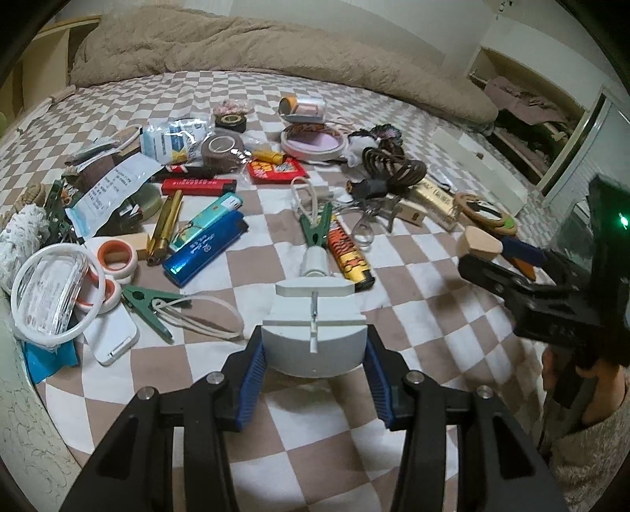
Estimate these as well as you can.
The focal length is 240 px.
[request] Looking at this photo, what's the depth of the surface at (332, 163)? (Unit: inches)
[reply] 11.9in.
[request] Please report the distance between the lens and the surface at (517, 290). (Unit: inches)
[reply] 4.2in.
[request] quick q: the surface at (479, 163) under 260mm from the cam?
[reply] Nope.
